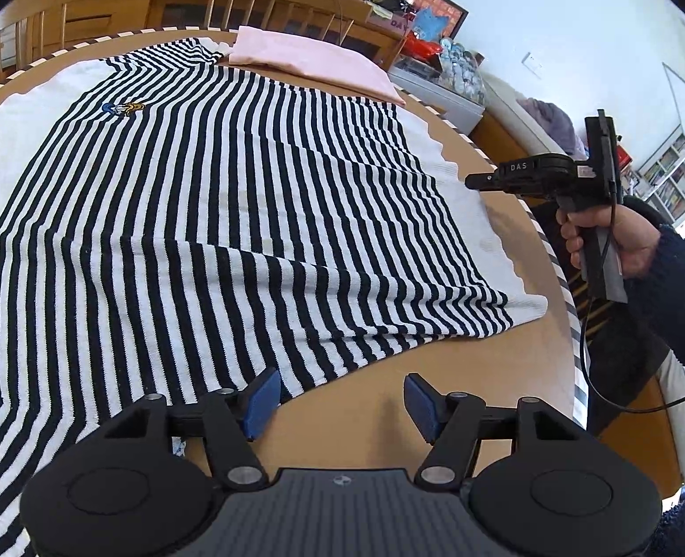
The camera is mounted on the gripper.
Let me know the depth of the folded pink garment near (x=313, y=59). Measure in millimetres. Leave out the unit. 474
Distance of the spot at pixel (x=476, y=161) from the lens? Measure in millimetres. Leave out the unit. 515
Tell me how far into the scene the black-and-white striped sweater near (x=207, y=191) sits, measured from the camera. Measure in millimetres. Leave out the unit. 223
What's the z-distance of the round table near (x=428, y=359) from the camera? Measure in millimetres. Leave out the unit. 223
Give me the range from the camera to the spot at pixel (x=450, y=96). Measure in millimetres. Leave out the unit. 1179
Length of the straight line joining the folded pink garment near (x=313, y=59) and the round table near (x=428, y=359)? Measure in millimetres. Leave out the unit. 510
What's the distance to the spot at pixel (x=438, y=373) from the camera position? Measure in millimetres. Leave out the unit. 220
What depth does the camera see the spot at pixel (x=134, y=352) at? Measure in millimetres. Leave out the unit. 143
